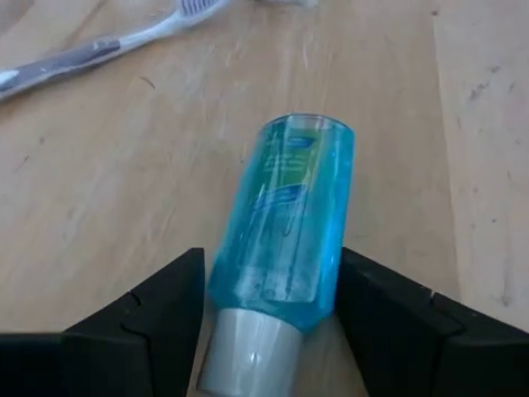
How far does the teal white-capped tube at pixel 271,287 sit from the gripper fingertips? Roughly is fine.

2 cm

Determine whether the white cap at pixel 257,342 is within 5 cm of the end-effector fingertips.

Yes

